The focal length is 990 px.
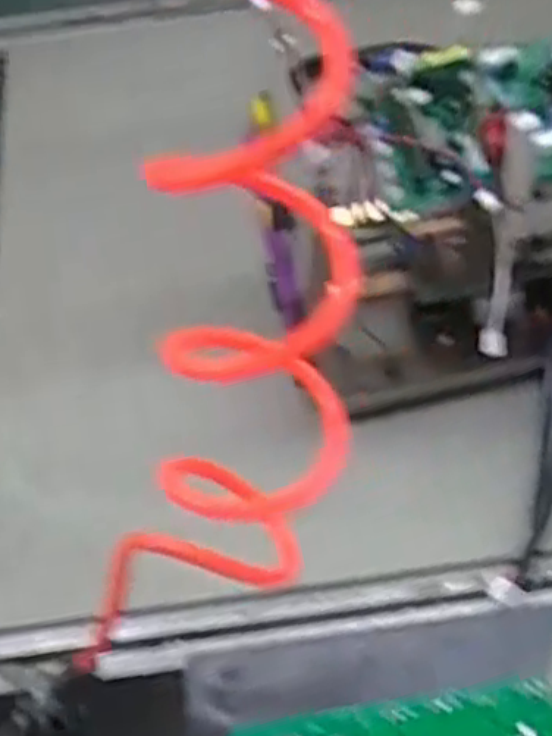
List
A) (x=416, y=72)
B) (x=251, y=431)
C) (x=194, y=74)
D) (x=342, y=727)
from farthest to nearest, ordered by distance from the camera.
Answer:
1. (x=194, y=74)
2. (x=251, y=431)
3. (x=416, y=72)
4. (x=342, y=727)

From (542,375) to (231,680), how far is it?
0.303 m

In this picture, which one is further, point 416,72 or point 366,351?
point 366,351

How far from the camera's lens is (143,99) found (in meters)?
0.890

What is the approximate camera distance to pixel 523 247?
63.9 cm

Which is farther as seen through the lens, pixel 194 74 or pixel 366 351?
pixel 194 74

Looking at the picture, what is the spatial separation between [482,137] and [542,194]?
0.180 feet

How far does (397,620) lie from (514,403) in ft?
0.590

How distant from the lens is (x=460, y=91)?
61.5 cm

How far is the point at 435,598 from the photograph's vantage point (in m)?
0.637

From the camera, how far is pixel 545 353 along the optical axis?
69.8 cm

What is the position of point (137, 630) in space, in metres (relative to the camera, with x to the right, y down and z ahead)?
(-0.092, 0.174, 0.648)

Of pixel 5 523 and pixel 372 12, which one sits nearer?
pixel 5 523

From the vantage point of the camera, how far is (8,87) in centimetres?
104.2

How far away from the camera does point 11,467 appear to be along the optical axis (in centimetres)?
74.0

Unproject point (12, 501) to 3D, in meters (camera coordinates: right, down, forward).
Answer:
(-0.186, 0.096, 0.711)

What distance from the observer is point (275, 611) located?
25.35 inches

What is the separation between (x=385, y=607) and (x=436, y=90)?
0.328m

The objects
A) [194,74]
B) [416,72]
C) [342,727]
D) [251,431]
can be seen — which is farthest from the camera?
[194,74]

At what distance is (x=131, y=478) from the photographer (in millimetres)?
687

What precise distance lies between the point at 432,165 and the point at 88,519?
0.330m

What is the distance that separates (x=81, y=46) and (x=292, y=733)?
30.48 inches

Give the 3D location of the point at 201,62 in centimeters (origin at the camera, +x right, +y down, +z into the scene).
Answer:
(-7.0, -29.3, 99.2)
